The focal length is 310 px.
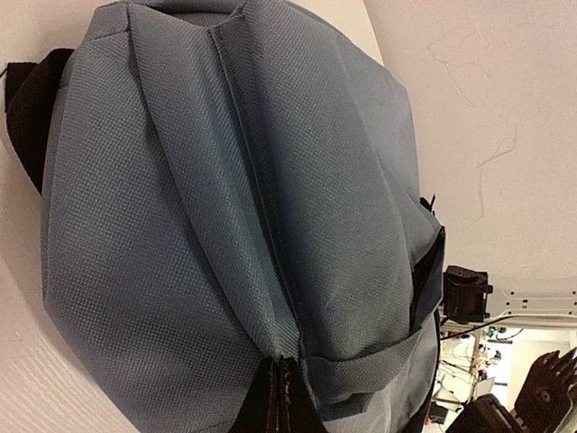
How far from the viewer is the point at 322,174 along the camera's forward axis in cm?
9.2

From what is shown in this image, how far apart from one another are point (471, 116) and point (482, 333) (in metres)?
2.71

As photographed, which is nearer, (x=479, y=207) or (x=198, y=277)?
(x=198, y=277)

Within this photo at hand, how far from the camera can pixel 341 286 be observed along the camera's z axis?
10.3 centimetres

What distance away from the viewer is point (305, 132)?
89mm

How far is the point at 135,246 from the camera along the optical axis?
81 mm

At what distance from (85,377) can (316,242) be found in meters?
0.15

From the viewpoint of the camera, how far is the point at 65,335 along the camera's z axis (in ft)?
0.25

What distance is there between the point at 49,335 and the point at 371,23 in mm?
609

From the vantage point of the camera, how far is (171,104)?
0.08 metres

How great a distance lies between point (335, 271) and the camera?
0.10 metres

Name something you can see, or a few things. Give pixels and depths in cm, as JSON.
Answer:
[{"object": "bag", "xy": [225, 180], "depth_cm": 8.6}, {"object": "black strap", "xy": [27, 108], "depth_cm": 8.9}]

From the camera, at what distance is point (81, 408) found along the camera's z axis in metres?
0.12

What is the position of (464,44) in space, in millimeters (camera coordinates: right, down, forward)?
(319, -288, 413)

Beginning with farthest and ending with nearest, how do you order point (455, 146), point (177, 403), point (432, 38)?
point (455, 146) → point (432, 38) → point (177, 403)

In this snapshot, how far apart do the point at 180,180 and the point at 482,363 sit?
306.6 cm

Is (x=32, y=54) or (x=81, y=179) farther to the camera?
(x=32, y=54)

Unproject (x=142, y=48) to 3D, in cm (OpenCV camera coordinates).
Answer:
(-4.1, -4.8, 7.6)
